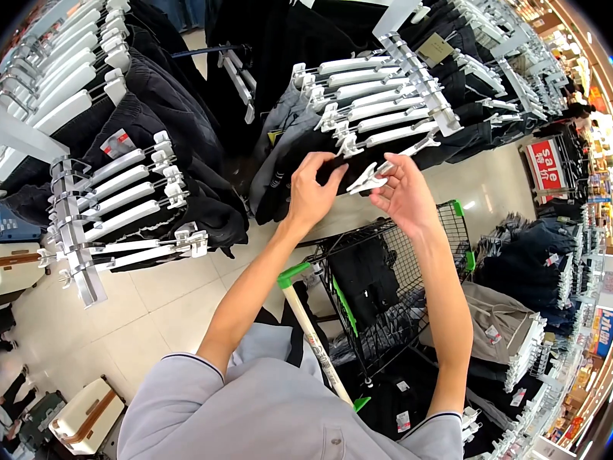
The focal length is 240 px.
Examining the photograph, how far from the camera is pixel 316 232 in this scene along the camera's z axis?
1.53 metres

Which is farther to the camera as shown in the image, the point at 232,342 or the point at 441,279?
the point at 232,342

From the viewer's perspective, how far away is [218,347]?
30.2 centimetres

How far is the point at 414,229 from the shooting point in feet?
1.05

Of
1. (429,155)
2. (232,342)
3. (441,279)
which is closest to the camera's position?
(441,279)

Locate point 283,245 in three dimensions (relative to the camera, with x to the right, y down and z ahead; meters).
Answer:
(-0.038, 0.026, 0.385)

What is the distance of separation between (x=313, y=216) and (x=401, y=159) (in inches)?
6.53

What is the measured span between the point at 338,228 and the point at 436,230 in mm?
1307

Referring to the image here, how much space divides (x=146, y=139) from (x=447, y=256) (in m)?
0.49

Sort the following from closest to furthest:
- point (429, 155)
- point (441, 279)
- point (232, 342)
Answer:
point (441, 279), point (232, 342), point (429, 155)

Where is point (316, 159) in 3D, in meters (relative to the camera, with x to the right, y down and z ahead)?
(0.016, -0.117, 0.376)

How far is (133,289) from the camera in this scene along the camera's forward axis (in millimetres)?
1148

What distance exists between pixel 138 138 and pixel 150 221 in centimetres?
14.4

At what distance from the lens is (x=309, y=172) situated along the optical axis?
1.215ft

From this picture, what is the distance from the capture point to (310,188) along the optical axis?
370mm

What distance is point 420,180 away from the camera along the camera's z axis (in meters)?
0.29

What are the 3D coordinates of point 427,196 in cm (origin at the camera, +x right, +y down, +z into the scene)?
(16.5, -4.8, 28.9)

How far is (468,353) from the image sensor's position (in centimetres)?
28.4

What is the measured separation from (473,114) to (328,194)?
1.972 feet

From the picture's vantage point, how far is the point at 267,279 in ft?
1.25

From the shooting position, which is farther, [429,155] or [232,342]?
[429,155]

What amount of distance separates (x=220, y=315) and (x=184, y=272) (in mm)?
1185
